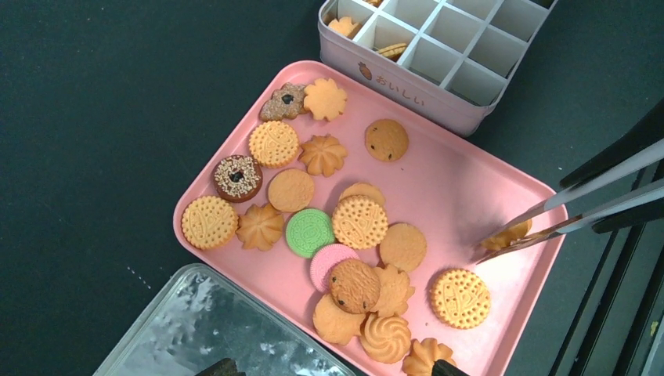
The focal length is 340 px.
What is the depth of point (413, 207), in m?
0.312
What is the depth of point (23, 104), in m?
0.351
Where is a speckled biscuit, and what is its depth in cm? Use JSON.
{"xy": [353, 282], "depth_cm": 27.2}
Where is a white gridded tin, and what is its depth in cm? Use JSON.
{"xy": [469, 37], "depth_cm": 32.2}
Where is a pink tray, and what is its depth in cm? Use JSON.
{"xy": [455, 191], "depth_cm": 31.6}
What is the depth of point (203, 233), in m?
0.296
